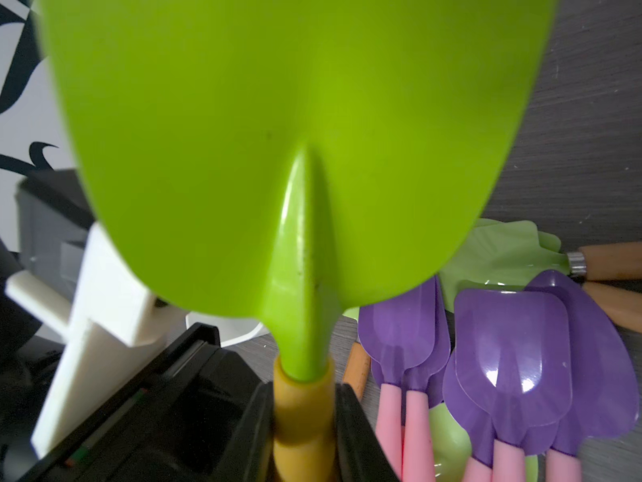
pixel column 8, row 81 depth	37.9cm
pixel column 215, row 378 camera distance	11.7cm
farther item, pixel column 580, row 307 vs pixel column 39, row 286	pixel column 580, row 307
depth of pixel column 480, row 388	21.1cm
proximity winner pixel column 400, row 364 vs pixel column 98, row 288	pixel column 98, row 288
